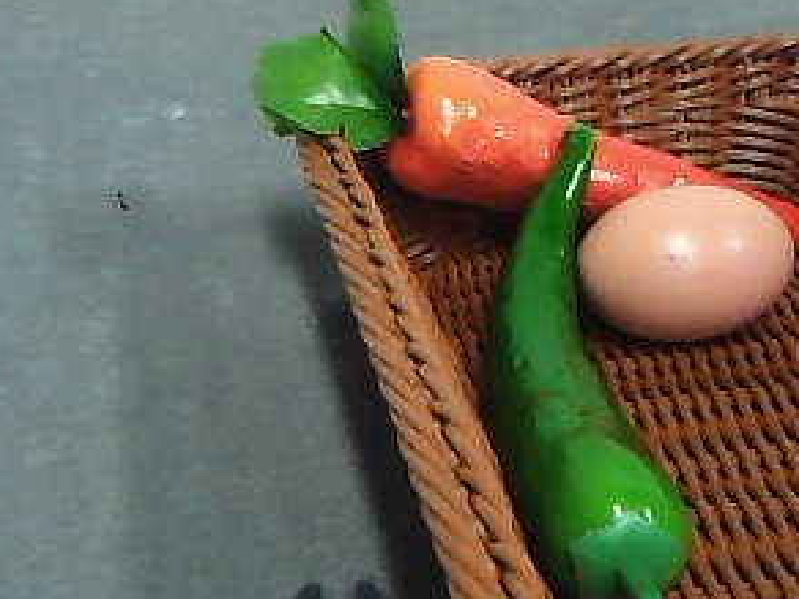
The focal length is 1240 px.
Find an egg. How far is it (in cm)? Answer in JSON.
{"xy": [688, 261], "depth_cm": 33.8}
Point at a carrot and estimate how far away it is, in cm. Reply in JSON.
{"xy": [480, 140], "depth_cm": 36.8}
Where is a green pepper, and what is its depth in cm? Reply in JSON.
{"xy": [603, 515], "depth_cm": 25.4}
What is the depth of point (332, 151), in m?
0.36
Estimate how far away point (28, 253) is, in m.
0.45
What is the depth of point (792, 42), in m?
0.42
